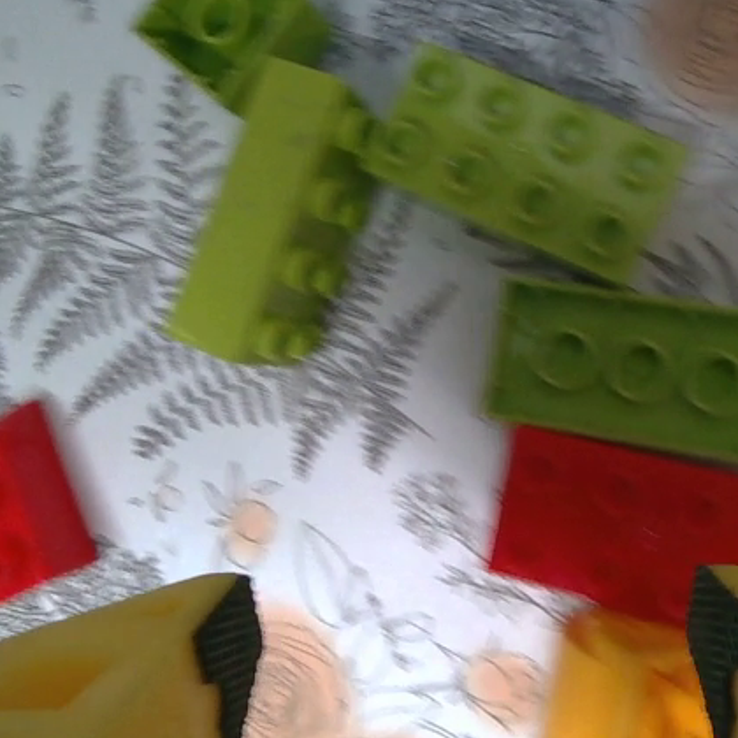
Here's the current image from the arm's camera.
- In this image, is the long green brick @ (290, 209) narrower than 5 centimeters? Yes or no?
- Yes
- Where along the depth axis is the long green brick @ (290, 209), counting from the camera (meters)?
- 0.14 meters
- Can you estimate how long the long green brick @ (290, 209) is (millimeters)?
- 62 millimeters
